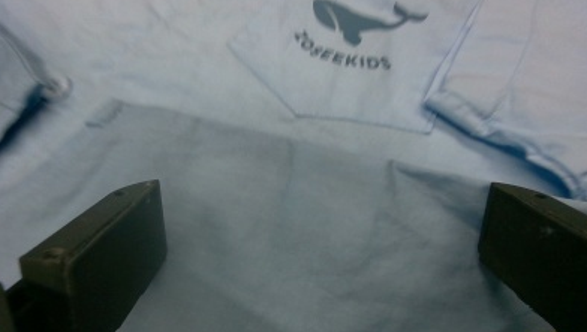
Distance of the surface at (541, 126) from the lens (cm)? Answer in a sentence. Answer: The surface at (541, 126) sits 9.8 cm from the camera.
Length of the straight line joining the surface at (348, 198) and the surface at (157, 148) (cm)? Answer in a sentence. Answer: A straight line from the surface at (348, 198) to the surface at (157, 148) would be 5.9 cm long.
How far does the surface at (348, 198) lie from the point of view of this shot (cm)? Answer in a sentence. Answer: Seen from the camera, the surface at (348, 198) lies at a depth of 9.2 cm.
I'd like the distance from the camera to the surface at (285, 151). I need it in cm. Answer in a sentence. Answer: The surface at (285, 151) has a depth from the camera of 9.7 cm.
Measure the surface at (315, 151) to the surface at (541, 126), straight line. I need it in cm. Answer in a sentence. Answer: The surface at (315, 151) and the surface at (541, 126) sit about 6.9 cm from each other.
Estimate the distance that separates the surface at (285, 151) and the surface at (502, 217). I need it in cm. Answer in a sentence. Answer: The straight-line distance between the surface at (285, 151) and the surface at (502, 217) is 5.9 cm.
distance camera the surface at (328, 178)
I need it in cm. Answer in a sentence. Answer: The surface at (328, 178) is at a depth of 9.4 cm.
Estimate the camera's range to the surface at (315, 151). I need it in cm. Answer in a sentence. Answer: The surface at (315, 151) has a depth from the camera of 9.6 cm.
